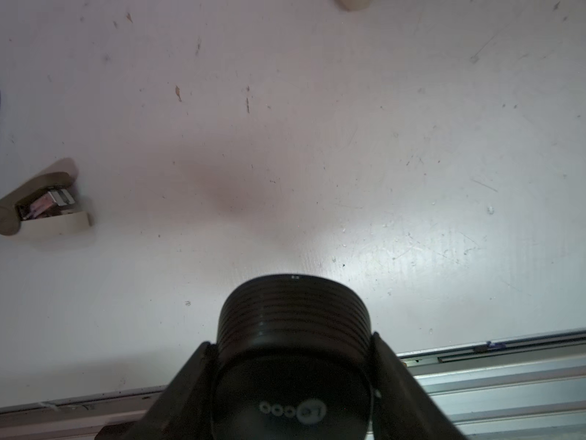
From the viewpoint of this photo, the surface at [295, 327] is 0.083 meters away.
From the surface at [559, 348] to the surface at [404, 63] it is 0.251 meters.
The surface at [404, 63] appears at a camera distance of 0.176 meters.
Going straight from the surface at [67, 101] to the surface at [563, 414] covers 0.484 meters.
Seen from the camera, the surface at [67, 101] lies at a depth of 0.198 meters.
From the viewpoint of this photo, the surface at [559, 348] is 0.210 meters away.
